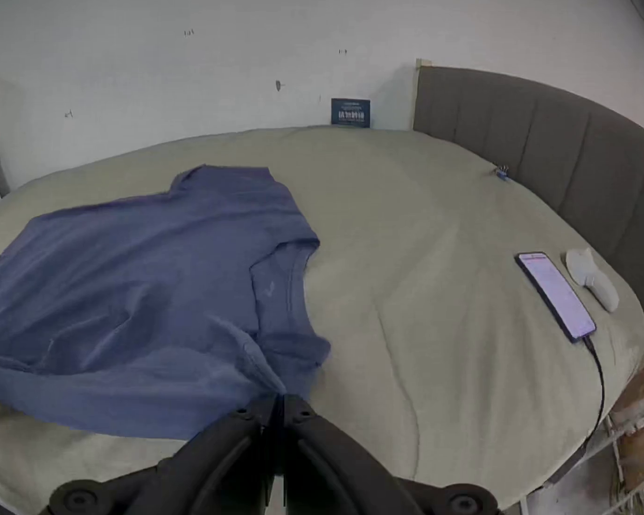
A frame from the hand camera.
Of the surface at (x=312, y=281) and the surface at (x=473, y=404), the one nearer the lens is the surface at (x=473, y=404).
Of the surface at (x=196, y=327) and the surface at (x=353, y=109), the one nearer the lens is the surface at (x=196, y=327).
Of the surface at (x=462, y=374) and the surface at (x=376, y=276), the one nearer the lens is the surface at (x=462, y=374).
The surface at (x=353, y=109) and the surface at (x=439, y=344) are 110.3 centimeters apart.
Along the camera's viewing axis, the surface at (x=439, y=344) is 22.6 centimeters out.
